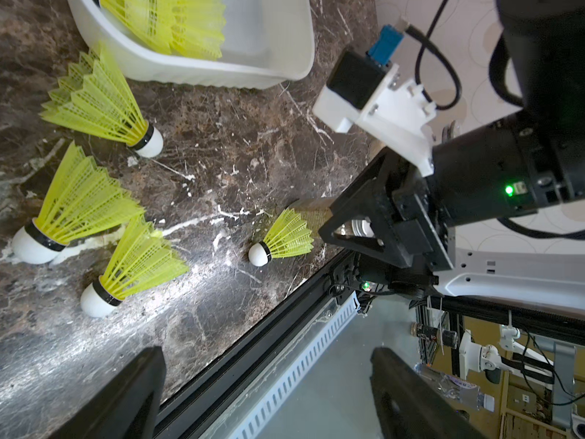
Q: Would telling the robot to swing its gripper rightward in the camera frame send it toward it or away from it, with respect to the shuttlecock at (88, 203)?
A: Away from it.
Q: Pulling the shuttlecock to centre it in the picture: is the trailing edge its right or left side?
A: Left.
